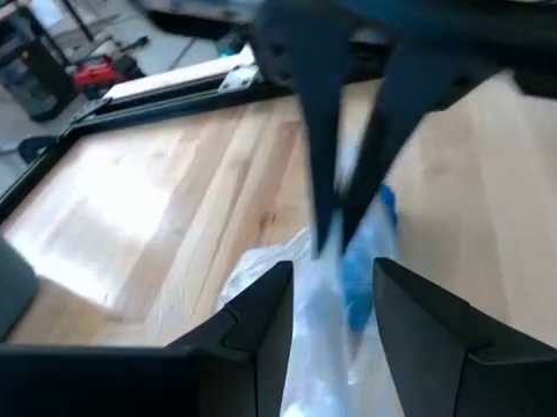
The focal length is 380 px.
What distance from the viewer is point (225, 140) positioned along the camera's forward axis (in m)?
0.474

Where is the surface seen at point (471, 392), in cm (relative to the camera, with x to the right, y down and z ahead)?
(2.9, 2.8, 5.5)

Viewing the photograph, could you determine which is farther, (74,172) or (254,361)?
(74,172)

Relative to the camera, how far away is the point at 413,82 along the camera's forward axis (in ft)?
0.357

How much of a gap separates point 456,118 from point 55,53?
403.4 cm

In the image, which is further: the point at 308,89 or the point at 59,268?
the point at 59,268

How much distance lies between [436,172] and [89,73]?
9.316 feet

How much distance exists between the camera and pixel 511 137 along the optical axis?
0.314 meters

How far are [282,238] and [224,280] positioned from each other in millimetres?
61

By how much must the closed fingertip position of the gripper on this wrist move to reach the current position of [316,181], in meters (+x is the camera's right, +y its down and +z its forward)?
(-0.002, -0.029, 0.016)

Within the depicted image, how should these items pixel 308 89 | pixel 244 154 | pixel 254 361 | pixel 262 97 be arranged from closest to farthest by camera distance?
pixel 254 361, pixel 308 89, pixel 244 154, pixel 262 97

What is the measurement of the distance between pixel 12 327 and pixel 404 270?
0.404 metres

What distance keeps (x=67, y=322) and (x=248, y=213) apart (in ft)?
0.621

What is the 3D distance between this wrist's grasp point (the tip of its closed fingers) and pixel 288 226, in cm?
22.4

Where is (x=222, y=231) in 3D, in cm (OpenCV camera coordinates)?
(-5.3, 2.1, 35.7)

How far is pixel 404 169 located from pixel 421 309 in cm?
28.0

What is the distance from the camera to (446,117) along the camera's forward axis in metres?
0.363

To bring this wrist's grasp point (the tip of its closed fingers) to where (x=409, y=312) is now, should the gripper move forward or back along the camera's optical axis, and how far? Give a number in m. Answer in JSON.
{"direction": "back", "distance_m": 0.032}

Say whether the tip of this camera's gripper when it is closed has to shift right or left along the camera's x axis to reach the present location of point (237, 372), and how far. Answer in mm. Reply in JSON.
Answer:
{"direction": "left", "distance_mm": 20}

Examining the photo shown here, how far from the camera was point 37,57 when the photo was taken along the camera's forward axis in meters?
3.367

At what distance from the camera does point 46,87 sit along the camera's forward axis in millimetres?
3386

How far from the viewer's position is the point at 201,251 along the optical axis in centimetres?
34.8

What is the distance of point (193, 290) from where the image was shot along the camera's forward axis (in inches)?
12.52

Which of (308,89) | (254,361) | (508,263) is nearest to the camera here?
(254,361)

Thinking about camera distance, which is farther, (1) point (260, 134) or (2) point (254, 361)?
(1) point (260, 134)

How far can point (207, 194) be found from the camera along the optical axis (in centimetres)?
40.8

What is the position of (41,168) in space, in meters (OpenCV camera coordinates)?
(-0.363, -0.061, 0.588)
